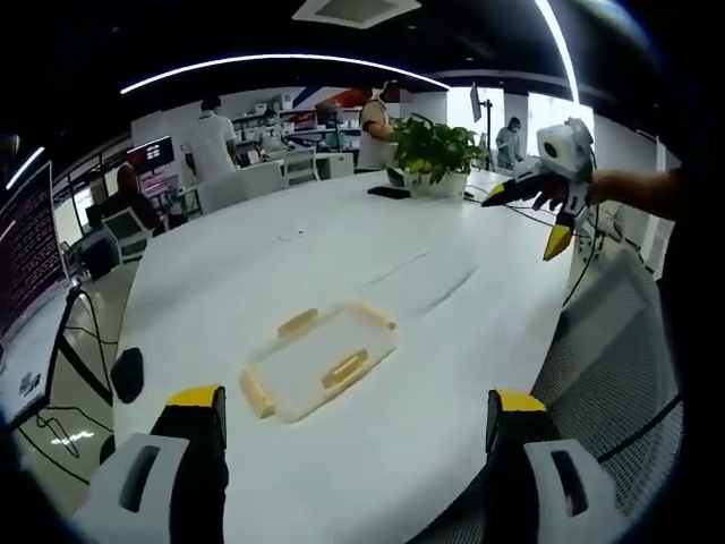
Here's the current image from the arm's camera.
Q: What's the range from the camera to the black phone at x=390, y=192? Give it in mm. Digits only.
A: 869
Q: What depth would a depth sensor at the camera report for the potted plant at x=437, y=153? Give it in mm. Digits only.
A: 733
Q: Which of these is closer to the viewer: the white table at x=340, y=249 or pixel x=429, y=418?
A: pixel x=429, y=418
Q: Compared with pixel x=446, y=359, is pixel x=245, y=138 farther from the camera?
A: yes
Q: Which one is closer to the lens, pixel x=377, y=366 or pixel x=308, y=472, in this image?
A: pixel x=308, y=472
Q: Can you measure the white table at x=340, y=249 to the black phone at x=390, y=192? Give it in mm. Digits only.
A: 479
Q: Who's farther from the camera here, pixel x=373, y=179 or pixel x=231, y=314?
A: pixel x=373, y=179
